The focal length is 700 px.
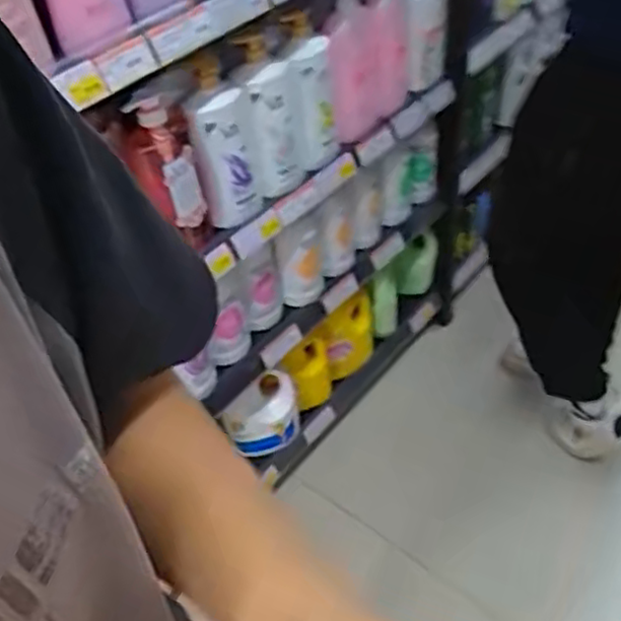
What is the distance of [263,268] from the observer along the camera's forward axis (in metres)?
1.229

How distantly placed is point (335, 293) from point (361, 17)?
0.513m

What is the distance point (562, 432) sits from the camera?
172.0 centimetres

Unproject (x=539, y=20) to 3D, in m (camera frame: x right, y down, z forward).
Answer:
(0.521, -0.655, 1.558)

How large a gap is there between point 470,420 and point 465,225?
528mm

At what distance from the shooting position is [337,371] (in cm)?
163.6

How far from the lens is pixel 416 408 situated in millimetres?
1947

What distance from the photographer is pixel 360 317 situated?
62.45 inches

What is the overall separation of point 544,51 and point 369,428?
1.094 meters

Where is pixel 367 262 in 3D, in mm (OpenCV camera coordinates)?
(124, -101, 1458)

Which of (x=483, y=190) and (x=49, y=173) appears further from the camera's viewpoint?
(x=483, y=190)

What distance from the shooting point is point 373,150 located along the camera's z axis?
1.279m

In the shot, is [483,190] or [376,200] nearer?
[376,200]

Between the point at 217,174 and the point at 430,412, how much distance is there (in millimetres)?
1108

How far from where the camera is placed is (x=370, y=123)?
127.8 cm

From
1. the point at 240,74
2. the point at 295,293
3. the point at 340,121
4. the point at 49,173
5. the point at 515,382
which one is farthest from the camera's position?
the point at 515,382

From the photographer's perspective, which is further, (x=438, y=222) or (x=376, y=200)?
(x=438, y=222)

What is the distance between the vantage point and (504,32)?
1.581 m

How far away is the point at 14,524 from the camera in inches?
8.27

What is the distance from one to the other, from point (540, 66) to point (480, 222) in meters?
0.398

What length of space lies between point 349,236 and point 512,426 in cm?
76.5

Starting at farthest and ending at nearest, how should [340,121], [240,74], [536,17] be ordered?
[536,17], [340,121], [240,74]

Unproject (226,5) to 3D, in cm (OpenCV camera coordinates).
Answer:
(-9.7, -36.4, 85.2)
